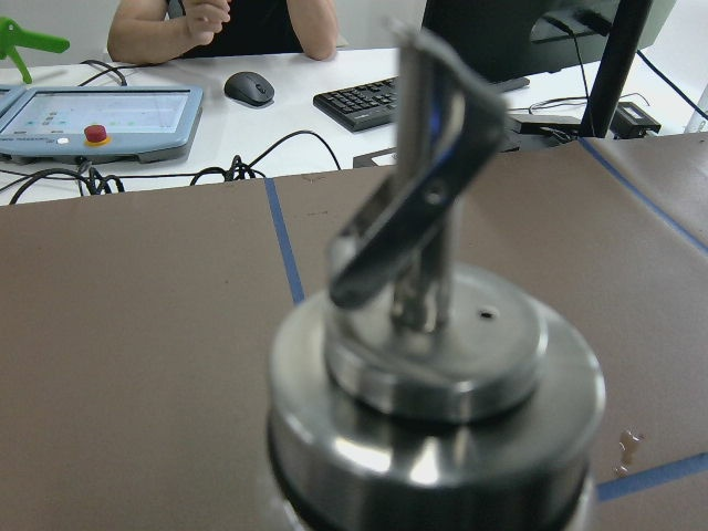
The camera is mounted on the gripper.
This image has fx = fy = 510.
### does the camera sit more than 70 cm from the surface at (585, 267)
no

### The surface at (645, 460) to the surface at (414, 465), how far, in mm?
Around 271 mm.

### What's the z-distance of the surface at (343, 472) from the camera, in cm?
Its depth is about 13.3 cm.

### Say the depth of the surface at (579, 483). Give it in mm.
The surface at (579, 483) sits about 148 mm away.

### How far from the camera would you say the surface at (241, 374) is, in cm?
Approximately 36.3 cm.

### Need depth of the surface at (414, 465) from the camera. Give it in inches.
Estimated at 5.1 in.

